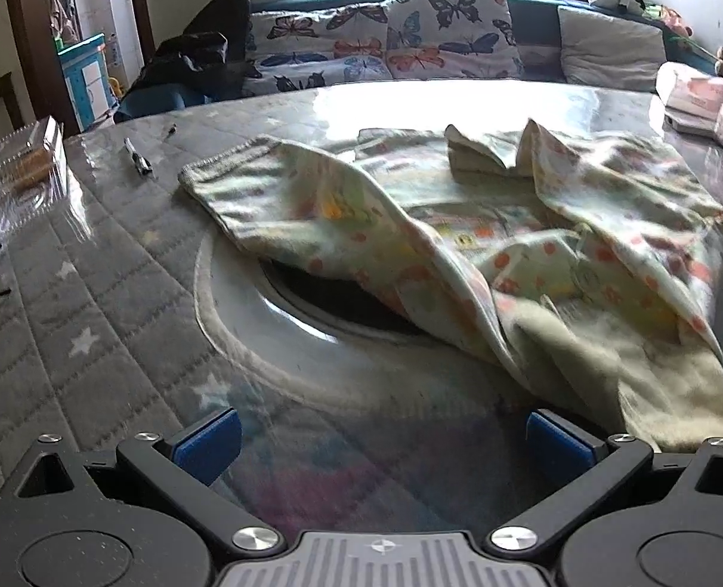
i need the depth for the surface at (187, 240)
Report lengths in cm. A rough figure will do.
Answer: 31 cm.
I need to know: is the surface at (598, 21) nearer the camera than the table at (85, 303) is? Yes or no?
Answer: No.
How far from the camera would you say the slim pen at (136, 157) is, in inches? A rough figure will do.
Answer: 17 in.
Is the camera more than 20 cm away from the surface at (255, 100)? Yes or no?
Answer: Yes.
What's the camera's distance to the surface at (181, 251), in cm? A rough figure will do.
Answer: 30 cm.
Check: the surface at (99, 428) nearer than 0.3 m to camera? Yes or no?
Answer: Yes.
